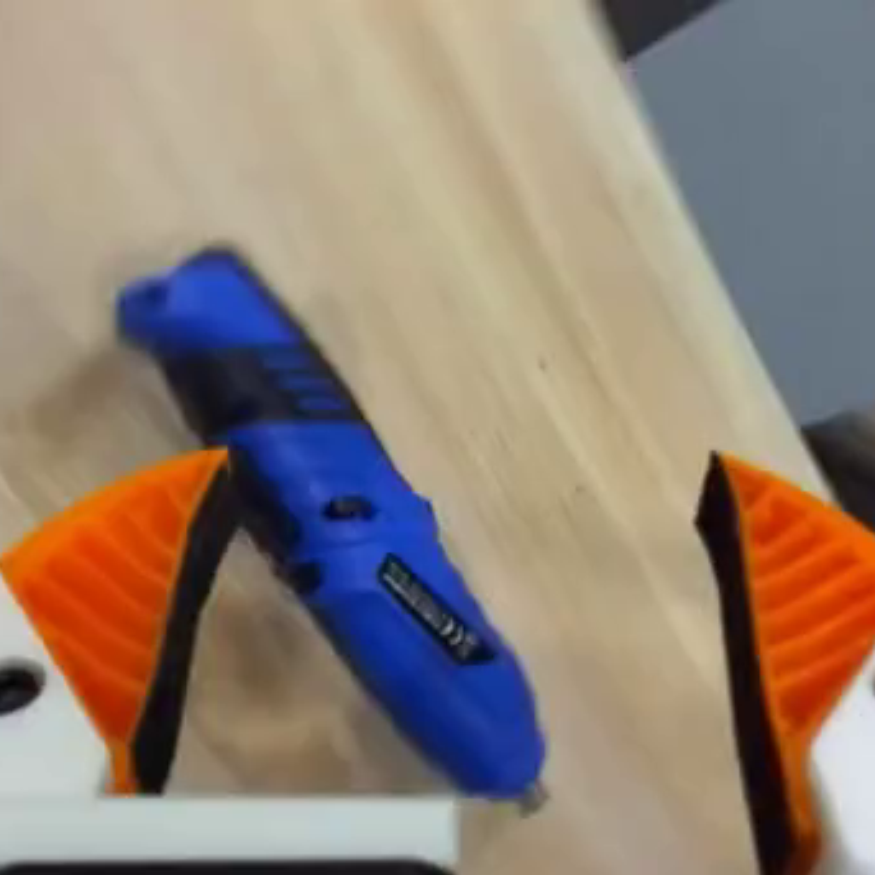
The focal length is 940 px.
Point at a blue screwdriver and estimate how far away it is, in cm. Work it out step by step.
Position in the image: (344, 602)
Edge pixels: (284, 579), (411, 489)
Size in pixels = sqrt((411 - 284)^2 + (579 - 489)^2) = 156 px
Actual size ≈ 5.1 cm
Distance from the camera = focal length * actual size / size in pixels = 940 * 5.1 / 156 = 30.7 cm
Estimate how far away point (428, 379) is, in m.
0.37
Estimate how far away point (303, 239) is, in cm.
34.7
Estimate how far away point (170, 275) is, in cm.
31.3
